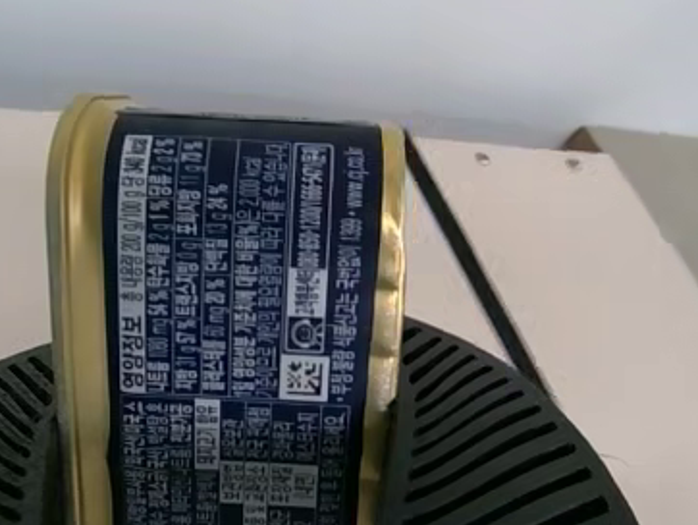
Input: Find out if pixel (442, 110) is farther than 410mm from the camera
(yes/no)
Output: yes
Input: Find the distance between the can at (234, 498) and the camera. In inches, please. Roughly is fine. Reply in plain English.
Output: The z-distance from the camera to the can at (234, 498) is 4in.
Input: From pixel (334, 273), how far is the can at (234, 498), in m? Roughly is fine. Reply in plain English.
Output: Taking depth into account, pixel (334, 273) and the can at (234, 498) are 0.04m apart.
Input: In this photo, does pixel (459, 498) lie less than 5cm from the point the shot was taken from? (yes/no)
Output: no
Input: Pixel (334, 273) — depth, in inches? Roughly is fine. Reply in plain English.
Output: In camera coordinates, pixel (334, 273) has a depth of 4in.
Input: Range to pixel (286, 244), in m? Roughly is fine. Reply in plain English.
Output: The estimated depth of pixel (286, 244) from the camera is 0.10m.
